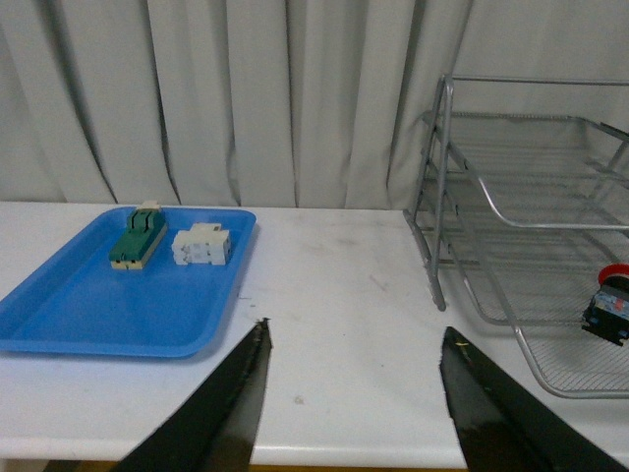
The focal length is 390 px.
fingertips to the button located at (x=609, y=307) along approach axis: 18.2 centimetres.
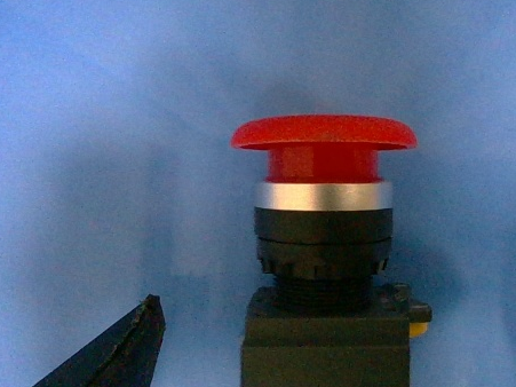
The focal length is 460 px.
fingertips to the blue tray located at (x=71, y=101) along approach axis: 4.1 centimetres.
